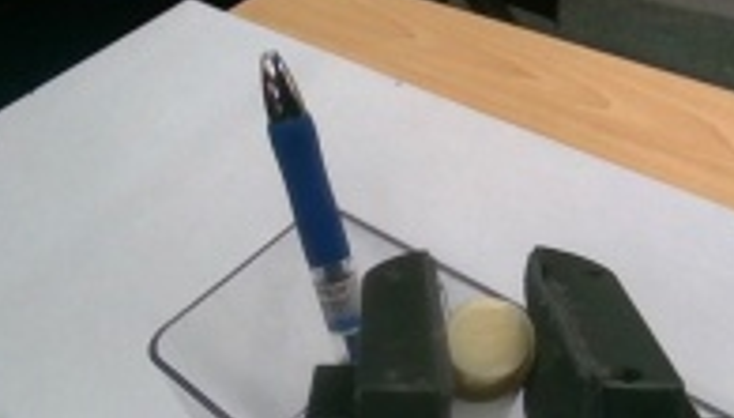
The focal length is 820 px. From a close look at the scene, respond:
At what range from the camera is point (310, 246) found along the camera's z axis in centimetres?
20.9

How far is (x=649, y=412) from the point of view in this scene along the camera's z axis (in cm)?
7.2

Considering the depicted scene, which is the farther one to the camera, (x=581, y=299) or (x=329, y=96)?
(x=329, y=96)

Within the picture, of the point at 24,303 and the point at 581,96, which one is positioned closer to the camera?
the point at 24,303

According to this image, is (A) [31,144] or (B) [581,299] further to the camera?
(A) [31,144]

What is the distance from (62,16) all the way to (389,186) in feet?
2.632

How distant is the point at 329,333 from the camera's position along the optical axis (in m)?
0.222

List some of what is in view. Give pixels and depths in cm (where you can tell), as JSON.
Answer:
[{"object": "blue pen", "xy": [310, 209], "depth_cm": 20.5}, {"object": "pale pencil", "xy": [487, 348], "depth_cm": 9.4}, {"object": "clear organiser", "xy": [212, 370]}]

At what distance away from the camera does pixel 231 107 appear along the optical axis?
0.460 m

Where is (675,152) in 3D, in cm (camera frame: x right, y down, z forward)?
(14.9, -2.7, 38.9)

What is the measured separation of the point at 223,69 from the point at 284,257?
0.301 metres

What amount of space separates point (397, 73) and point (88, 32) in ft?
2.340

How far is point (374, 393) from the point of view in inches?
2.94

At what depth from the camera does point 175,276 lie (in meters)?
0.363

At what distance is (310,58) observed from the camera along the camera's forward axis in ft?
1.582

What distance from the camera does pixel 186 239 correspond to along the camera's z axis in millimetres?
381

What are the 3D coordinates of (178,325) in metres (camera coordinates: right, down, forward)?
(-0.045, 0.028, 0.196)
